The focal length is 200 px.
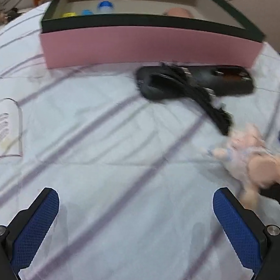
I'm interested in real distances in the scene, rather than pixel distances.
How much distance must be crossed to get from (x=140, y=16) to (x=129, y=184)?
15.6 cm

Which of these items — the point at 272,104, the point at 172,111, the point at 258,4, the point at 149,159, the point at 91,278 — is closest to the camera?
the point at 91,278

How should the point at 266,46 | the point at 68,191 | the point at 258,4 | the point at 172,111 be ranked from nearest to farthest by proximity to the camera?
the point at 68,191
the point at 172,111
the point at 266,46
the point at 258,4

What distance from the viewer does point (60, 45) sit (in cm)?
17.2

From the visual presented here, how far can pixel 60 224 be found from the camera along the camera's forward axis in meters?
0.111

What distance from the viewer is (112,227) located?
116 mm

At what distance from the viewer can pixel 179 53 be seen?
0.693 ft

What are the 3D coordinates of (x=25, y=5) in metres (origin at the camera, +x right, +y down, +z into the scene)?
(-0.682, -0.807, 0.810)

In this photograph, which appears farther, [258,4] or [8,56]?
[258,4]

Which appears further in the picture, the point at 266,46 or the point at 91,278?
the point at 266,46

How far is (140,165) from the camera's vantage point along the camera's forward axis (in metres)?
0.143

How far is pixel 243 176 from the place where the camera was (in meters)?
0.127

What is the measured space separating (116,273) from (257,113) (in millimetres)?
209

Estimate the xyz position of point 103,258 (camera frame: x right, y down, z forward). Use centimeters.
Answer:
(-2.2, 7.4, 10.4)

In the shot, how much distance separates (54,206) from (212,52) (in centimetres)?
23.5

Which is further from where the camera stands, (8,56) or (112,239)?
(8,56)

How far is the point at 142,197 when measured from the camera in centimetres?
13.0

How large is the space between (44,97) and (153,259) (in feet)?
0.531

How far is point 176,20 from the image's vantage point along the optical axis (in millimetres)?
174

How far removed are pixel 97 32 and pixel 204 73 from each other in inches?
4.75

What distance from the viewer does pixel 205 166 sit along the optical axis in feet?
0.492

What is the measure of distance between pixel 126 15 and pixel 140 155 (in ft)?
0.436

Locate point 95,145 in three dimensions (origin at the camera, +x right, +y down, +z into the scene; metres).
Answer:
(-0.034, 0.004, 0.147)
